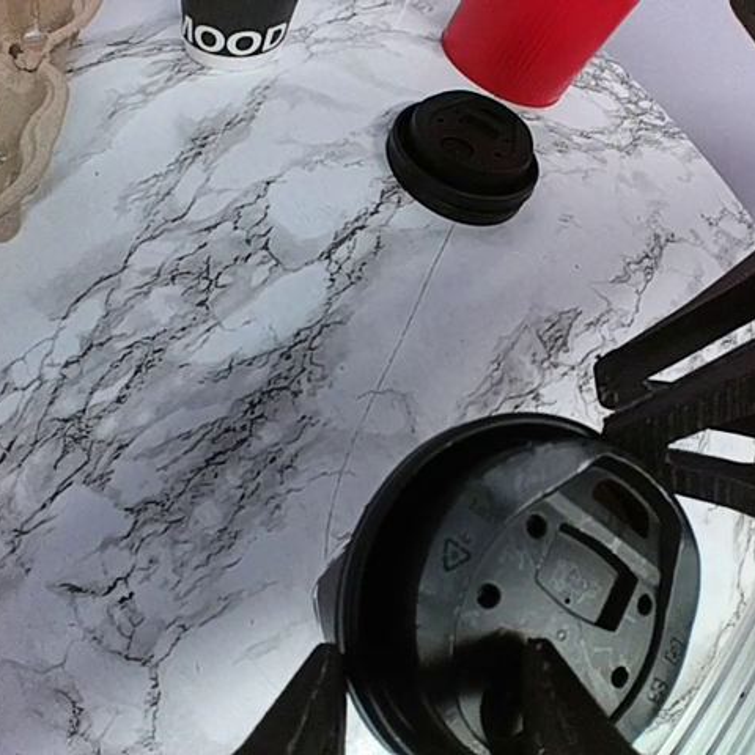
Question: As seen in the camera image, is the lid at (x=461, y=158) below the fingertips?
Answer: no

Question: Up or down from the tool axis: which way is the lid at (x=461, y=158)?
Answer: up

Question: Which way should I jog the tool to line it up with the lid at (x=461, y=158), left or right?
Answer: right

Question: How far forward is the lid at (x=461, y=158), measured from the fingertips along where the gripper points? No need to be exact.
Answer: approximately 23cm

